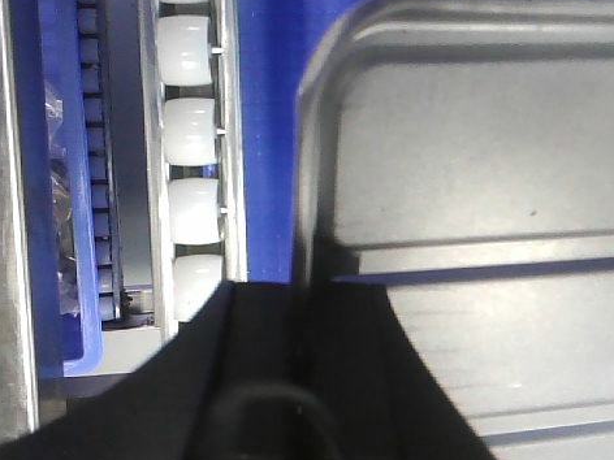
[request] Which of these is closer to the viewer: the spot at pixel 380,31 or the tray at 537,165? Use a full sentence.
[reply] Of the spot at pixel 380,31 and the tray at 537,165, the lower depth value goes to the spot at pixel 380,31.
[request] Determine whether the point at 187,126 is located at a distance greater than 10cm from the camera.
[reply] Yes.
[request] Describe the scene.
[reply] A black gripper reaches in from the bottom of the view, over a grey, metallic-looking surface with a raised, rounded rim. To the left, a column of white rollers sits in a metal rail, with a strip of smaller grey rollers beside it. Bright blue surfaces show between the parts, and some clear, crinkled plastic is at the far left.
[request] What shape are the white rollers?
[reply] Short, rounded cylinders
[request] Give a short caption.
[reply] Gripper above a roller rack and grey panel
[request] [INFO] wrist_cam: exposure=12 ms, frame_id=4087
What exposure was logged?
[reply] 12 ms
